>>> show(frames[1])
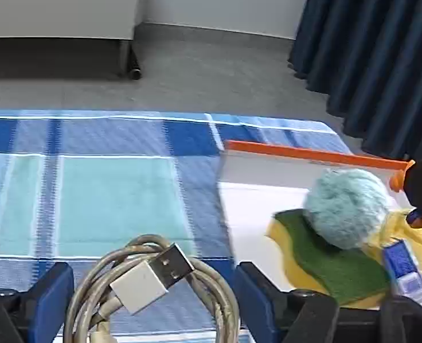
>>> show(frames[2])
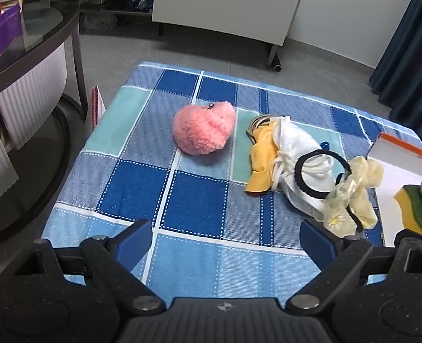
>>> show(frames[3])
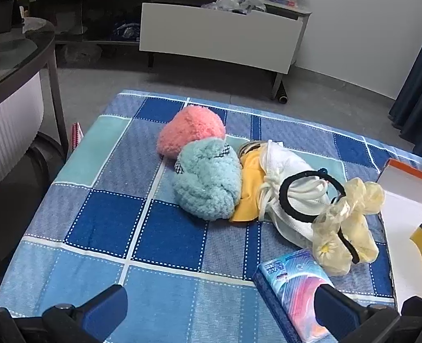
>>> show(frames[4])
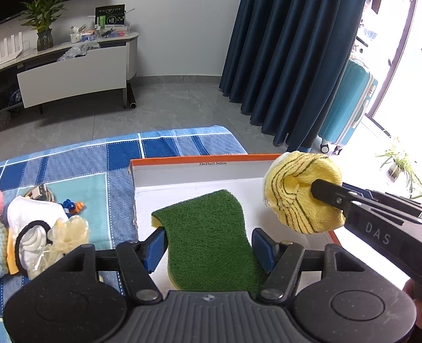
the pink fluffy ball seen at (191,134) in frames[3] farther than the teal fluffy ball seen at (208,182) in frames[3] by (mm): 40
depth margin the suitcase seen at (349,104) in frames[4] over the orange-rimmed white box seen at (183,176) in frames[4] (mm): 672
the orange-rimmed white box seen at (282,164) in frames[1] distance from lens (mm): 419
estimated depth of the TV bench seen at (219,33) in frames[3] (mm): 1084
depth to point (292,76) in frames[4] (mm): 939
